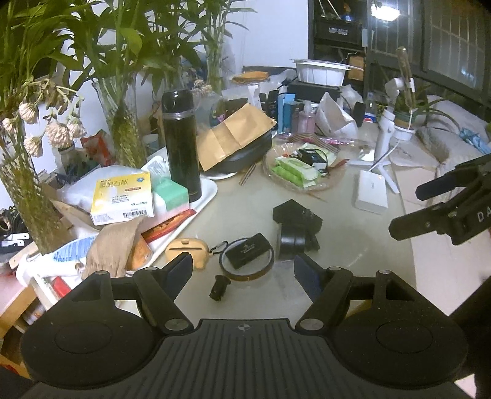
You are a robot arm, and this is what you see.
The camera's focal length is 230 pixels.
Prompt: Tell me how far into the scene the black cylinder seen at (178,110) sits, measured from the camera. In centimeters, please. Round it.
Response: 38 cm

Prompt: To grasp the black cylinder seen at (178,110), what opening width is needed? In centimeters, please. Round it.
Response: 6 cm

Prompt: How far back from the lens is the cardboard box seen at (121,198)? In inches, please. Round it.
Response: 14 in

